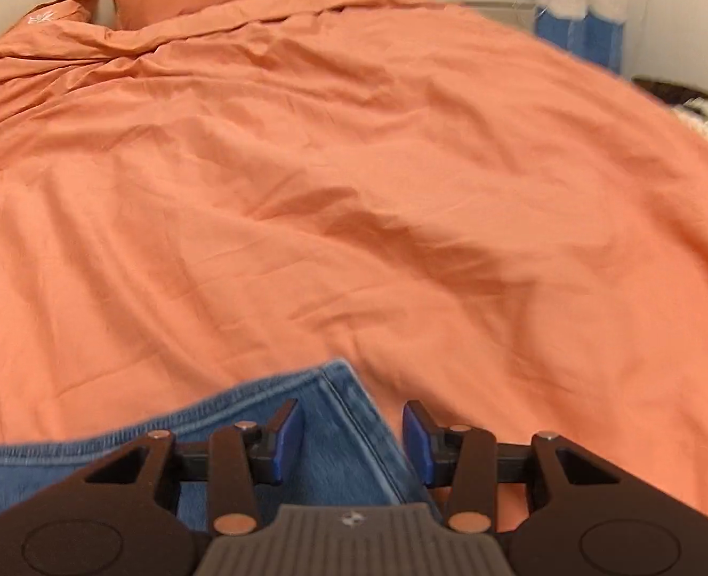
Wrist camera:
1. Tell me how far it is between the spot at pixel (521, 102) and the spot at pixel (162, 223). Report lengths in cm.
30.0 centimetres
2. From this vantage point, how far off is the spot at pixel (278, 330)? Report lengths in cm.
19.1 centimetres
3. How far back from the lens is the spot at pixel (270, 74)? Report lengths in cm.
37.4 centimetres
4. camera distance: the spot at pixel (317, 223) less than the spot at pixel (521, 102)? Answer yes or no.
yes
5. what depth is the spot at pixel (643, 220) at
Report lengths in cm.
22.0 centimetres
